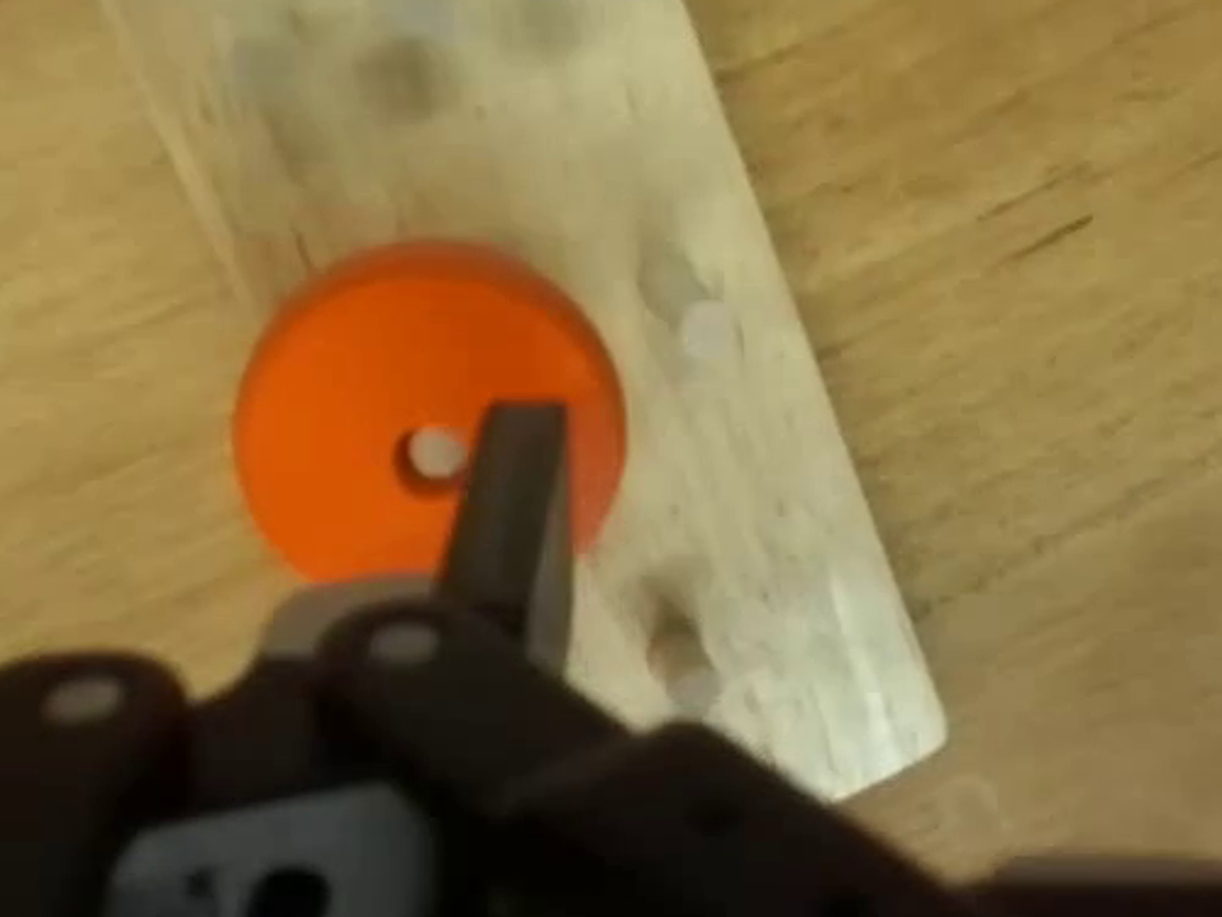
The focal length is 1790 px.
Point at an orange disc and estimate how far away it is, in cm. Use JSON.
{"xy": [425, 332], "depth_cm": 17.8}
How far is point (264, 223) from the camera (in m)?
0.182
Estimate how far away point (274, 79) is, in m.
0.177
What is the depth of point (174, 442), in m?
0.194
